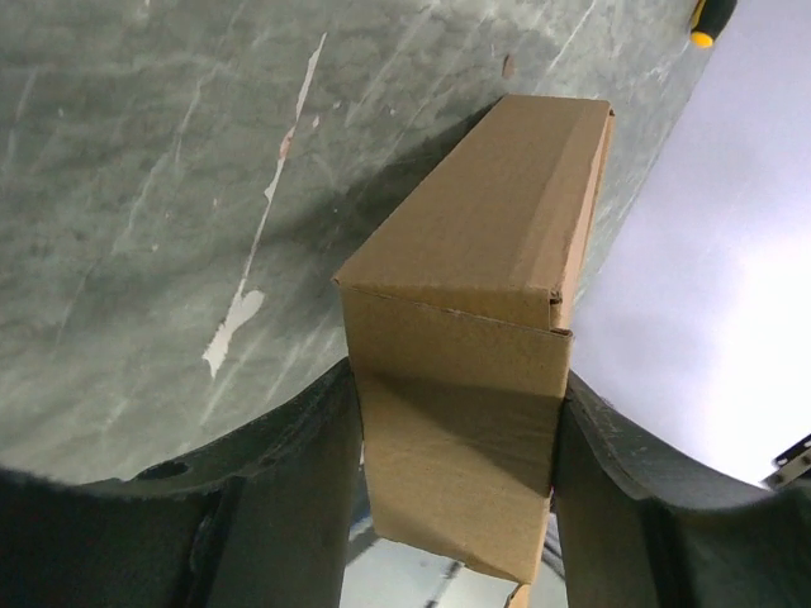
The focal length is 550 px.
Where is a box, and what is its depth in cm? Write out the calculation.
Location: (455, 281)
Edge pixels: (343, 305), (571, 343)
Apparent span = √((571 − 343)² + (343 − 305)²) = 231 px
Actual span ≈ 5.0 cm
Distance = focal length × actual span ÷ apparent span = 550 × 5.0 ÷ 231 = 11.9 cm
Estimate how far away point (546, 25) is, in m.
0.260
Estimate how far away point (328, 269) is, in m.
0.210
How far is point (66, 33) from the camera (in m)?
0.102
